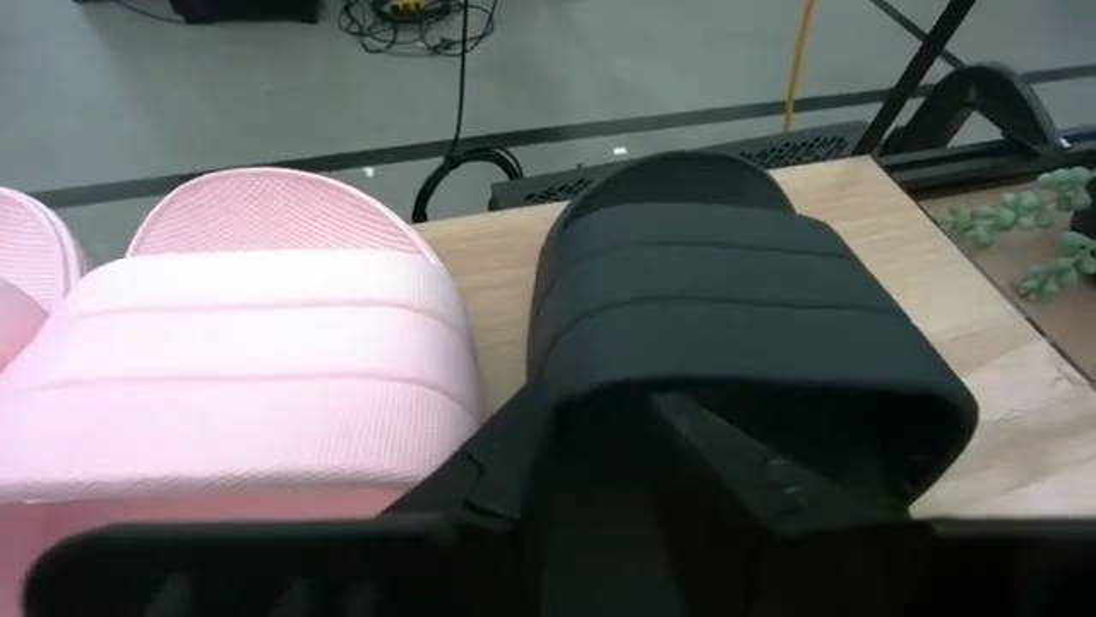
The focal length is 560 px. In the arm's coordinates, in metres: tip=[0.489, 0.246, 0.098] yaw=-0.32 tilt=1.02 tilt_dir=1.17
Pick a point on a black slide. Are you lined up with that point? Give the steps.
Black slide: pixel (737, 293)
Spot straight below the gripper: (603, 409)
Error right in the picture ≈ 0.029 m
Error up in the picture ≈ 0.025 m
Picture right, in the arm's axes = (cos(yaw), sin(yaw)) = (cos(-0.32), sin(-0.32)) = (0.949, -0.315)
Picture up, in the arm's axes = (-sin(yaw), cos(yaw)) = (0.315, 0.949)
Move = error right · picture right + error up · picture up = 0.029 · (0.949, -0.315) + 0.025 · (0.315, 0.949) = (0.035, 0.015) m
Target = tip + move = (0.489, 0.246) + (0.035, 0.015) = (0.524, 0.261) m
Distance to move = √(0.035² + 0.015²) = 0.038 m
Lined up (within 0.02 m)? 0.038 ≥ 0.02, so no
